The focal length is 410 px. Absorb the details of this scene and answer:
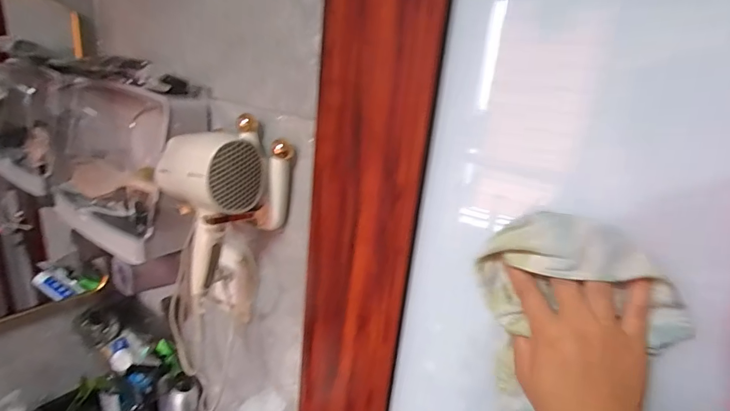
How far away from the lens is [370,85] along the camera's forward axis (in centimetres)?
42.6

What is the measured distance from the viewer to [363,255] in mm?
473

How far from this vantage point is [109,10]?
2.413 ft

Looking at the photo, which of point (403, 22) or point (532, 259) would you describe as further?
point (403, 22)

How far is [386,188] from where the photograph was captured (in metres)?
0.432

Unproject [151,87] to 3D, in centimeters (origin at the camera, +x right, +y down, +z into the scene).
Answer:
(-30.9, -17.1, 58.7)

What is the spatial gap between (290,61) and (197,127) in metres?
0.208

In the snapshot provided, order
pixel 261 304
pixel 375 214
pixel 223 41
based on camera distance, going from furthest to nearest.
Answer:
1. pixel 261 304
2. pixel 223 41
3. pixel 375 214

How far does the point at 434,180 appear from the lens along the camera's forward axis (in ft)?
9.321

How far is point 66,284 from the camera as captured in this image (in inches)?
40.19

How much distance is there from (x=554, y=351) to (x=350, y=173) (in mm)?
270

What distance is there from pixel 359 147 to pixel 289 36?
0.181 m

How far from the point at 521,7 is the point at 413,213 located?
2.601m

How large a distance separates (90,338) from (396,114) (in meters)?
0.887

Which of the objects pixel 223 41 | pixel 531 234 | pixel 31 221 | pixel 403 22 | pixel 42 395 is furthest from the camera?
pixel 31 221

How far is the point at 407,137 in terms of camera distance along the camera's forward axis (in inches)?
16.17

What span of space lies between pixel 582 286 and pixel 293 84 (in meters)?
0.397

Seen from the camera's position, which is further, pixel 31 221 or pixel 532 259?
pixel 31 221

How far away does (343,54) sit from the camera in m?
0.457

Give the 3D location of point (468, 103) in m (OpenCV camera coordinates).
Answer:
(0.685, -0.672, 2.684)

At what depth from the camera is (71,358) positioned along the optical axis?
92.8 cm

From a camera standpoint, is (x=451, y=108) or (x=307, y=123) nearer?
(x=307, y=123)

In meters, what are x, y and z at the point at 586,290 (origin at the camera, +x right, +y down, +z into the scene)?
(0.176, 0.068, 0.324)
